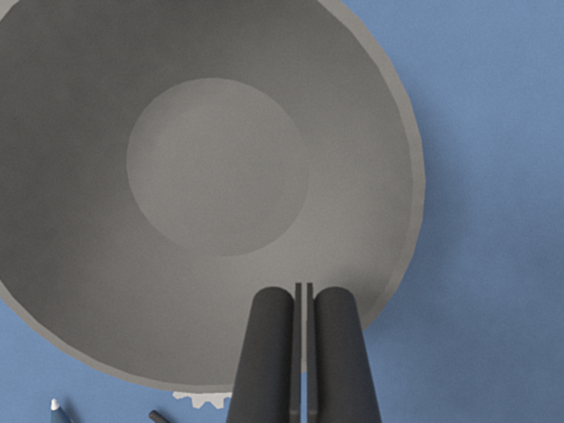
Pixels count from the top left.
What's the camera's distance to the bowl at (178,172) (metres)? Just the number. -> 0.129
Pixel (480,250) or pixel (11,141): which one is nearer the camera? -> pixel (11,141)
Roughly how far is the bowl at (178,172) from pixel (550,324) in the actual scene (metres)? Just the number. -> 0.156
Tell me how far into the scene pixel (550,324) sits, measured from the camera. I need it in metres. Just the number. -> 0.148
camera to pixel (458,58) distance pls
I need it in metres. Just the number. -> 0.118
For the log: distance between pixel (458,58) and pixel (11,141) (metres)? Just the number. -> 0.131
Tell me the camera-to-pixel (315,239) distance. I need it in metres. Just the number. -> 0.127
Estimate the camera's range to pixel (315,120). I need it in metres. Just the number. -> 0.116
